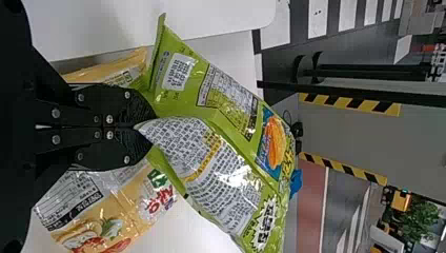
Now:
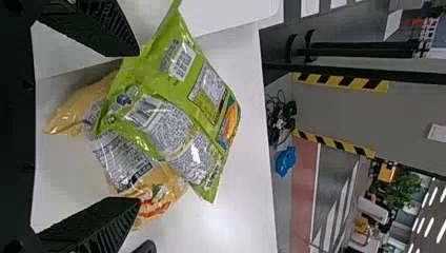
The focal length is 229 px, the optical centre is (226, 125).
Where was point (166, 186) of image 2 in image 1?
[122, 220]
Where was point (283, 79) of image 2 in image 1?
[289, 100]
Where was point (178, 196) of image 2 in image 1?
[142, 230]
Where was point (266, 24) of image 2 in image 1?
[271, 44]
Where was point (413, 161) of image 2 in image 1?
[430, 191]
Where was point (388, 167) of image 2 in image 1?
[402, 194]
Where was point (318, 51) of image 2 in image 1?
[325, 72]
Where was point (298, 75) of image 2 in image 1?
[304, 96]
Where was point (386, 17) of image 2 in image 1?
[395, 41]
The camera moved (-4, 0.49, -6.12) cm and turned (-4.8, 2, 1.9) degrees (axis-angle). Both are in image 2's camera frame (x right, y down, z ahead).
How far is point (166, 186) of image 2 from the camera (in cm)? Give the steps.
Same point in image 1: (122, 220)
Lens distortion: small
Corrected for the turn = (122, 220) rotated by (4.8, -2, -1.9) degrees = (119, 203)
Shift in x = 119 - 166 = -47 px
Pixels from centre = 119 - 226 = -107 px
Depth = (focal length * move right - pixels from centre * move ahead) / shift = (229 * (-4) - (-107) * (-6.12)) / (-47) = (-916 - 654.84) / (-47) = -1570.84 / (-47) = 33.4 cm
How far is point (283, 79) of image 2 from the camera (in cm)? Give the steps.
Same point in image 1: (289, 100)
Lens distortion: small
Corrected for the turn = (289, 100) rotated by (4.8, -2, -1.9) degrees = (280, 79)
Shift in x = 280 - 283 = -3 px, too small to triangulate
Depth: about 213.6 cm
